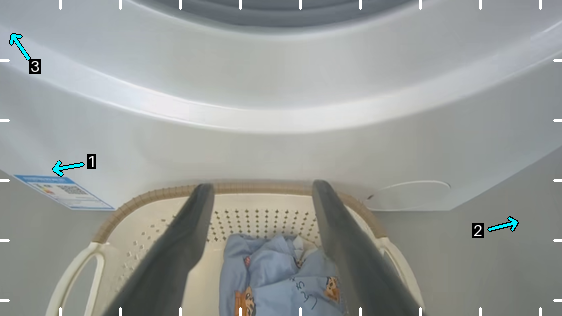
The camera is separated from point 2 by 16 inches.
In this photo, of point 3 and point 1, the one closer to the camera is point 3.
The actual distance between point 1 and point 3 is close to 6 inches.
